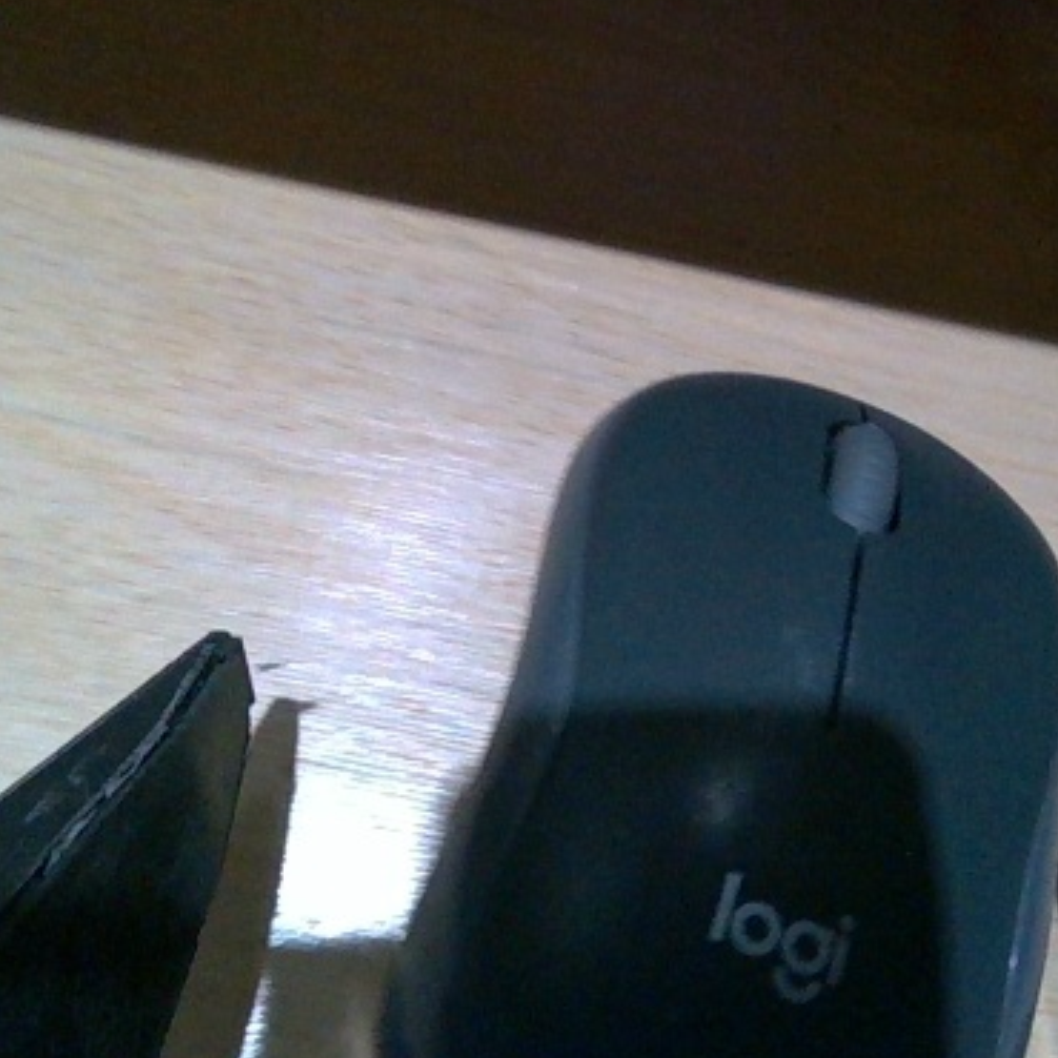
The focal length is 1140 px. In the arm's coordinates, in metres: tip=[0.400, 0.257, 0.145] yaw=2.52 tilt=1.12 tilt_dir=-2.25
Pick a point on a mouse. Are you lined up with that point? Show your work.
Mouse: at (782, 727)
Where the gripper would land, going straight down: (699, 681)
Gap right in the image: about 0.005 m
Gap up in the image: about -0.006 m
Image right, in the arm's axes = (cos(yaw), sin(yaw)) = (cos(2.52), sin(2.52)) = (-0.813, 0.582)
Image up, in the arm's axes = (-sin(yaw), cos(yaw)) = (-0.582, -0.813)
Move = gap right * image right + gap up * image up = 0.005 * (-0.813, 0.582) + (-0.006) * (-0.582, -0.813) = (-0.001, 0.008) m
Goal = tip + move = (0.400, 0.257) + (-0.001, 0.008) = (0.399, 0.265) m
Length of the move = sqrt((-0.001)^2 + 0.008^2) = 0.008 m
Lined up (within 0.02 m)? 0.008 < 0.02, so yes
